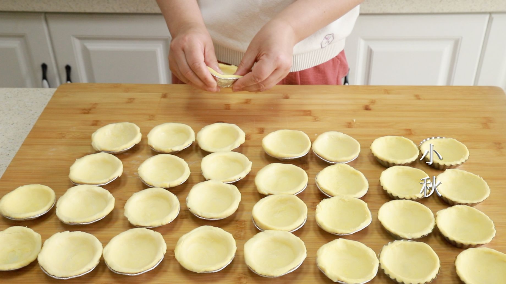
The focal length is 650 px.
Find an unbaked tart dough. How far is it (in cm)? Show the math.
Pixel: (69, 254)
Edges: (38, 261), (101, 247)
Apparent size = sqrt((101 - 38)^2 + (261 - 247)^2) = 65 px
Real size: about 7.3 cm
Depth = focal length * real size / apparent size = 650 * 7.3 / 65 = 73.0 cm
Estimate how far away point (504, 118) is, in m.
0.923
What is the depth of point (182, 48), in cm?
87.3
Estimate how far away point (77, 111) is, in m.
0.953
